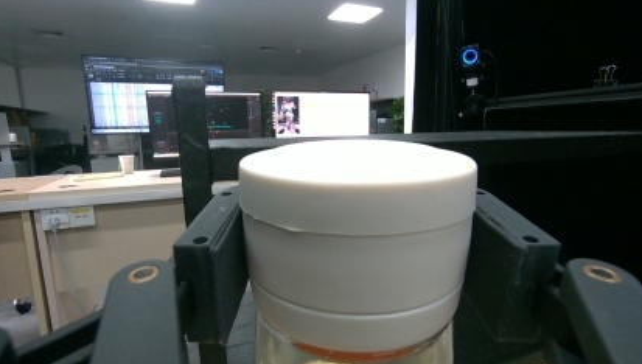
**I need to know: is the surface at (109, 129) nearer the camera than the white cap at (356, 229) is? (yes/no)**
no

**How much is the distance from the surface at (305, 333) to the surface at (316, 98) (feet)?**
6.0 ft

